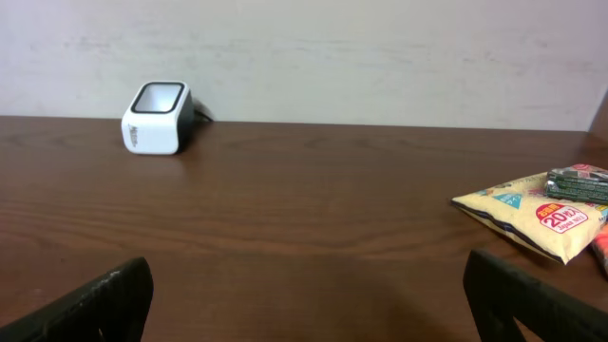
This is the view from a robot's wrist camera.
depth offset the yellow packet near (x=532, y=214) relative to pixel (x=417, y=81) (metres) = -0.245
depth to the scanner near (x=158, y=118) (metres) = 0.462
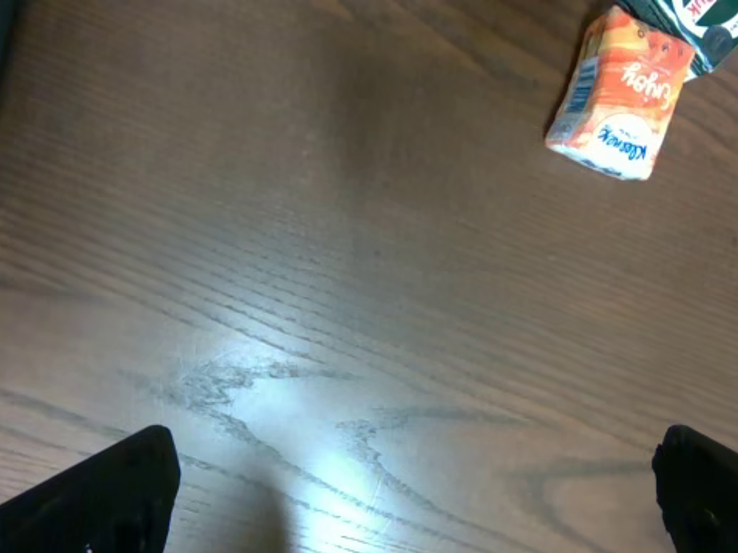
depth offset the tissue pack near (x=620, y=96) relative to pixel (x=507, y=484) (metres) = -0.062
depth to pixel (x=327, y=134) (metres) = 0.266
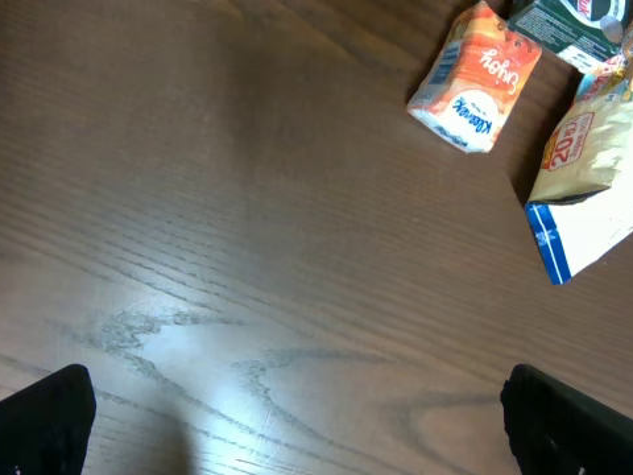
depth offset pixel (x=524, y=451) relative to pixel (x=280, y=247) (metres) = -0.189
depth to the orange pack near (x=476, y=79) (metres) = 0.250
